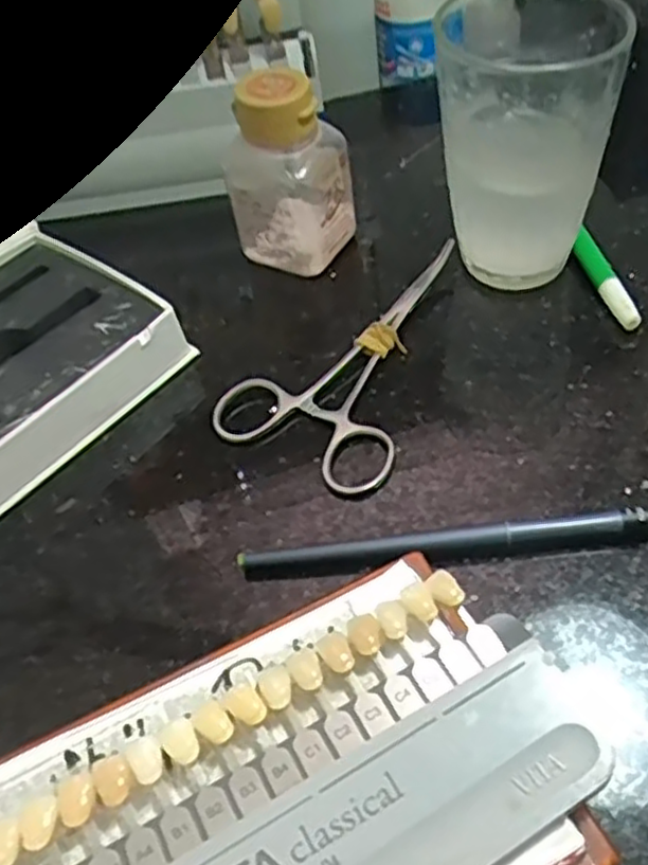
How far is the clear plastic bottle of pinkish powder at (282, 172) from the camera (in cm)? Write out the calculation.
Edge pixels: (274, 67), (303, 278)
Physical size ~ 8.6 cm
Apparent size = sqrt((303 - 274)**2 + (278 - 67)**2) = 213 px
Focal length ~ 750 px
Depth = focal length * physical size / apparent size = 750 * 8.6 / 213 = 30.3 cm
